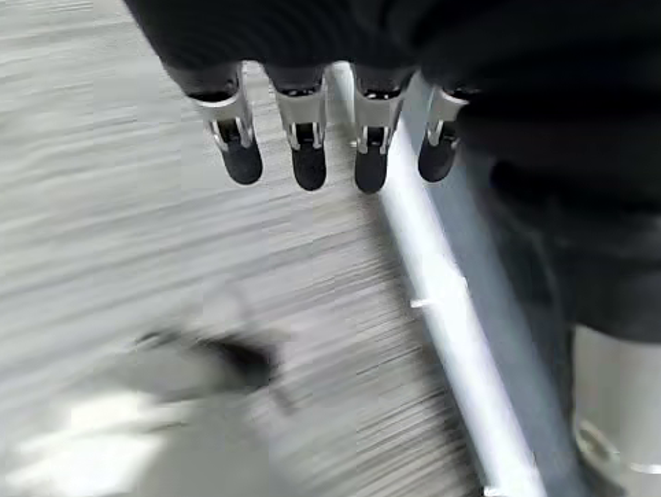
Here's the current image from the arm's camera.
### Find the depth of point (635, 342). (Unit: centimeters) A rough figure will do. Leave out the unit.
6

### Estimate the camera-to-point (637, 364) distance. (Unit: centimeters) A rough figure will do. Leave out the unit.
6

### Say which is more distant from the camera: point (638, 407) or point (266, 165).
point (266, 165)

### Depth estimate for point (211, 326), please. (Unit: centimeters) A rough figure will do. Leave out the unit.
62

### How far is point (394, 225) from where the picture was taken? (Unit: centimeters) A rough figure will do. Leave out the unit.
56

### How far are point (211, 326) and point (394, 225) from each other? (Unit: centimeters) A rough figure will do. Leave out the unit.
30

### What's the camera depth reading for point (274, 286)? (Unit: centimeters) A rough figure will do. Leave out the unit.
66

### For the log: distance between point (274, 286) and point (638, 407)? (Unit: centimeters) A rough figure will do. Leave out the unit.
60

